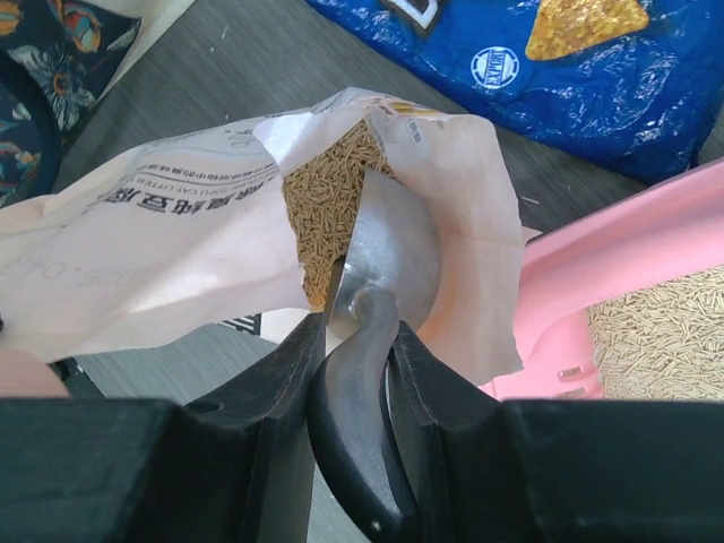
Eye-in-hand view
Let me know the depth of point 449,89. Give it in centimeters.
28.8 centimeters
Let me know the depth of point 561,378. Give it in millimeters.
239 millimeters
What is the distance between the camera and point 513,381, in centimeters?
23.9 centimeters
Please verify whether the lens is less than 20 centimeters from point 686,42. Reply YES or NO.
NO
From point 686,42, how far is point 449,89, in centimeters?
12.9 centimeters
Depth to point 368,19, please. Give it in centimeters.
27.9 centimeters
